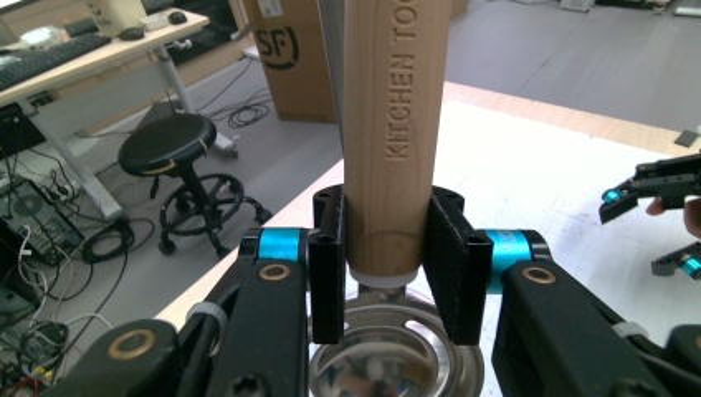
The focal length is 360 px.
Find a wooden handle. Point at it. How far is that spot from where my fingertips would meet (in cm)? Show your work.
Where the fingertips would meet: pixel (381, 222), depth ≈ 11.4 cm
Wooden handle: pixel (395, 28), depth ≈ 8.1 cm
Ahead = object depth − fingertip depth = 8.1 − 11.4 = -3.3 cm
Right of the fingertips ≈ 0.1 cm
Down from the fingertips ≈ -4.6 cm
Straight-line distance = √(ahead² + right² + down²) = √((-3.3)² + 0.1² + (-4.6)²) = 5.7 cm
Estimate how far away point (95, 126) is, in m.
2.128
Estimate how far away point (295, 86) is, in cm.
183.4
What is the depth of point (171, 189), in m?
1.676
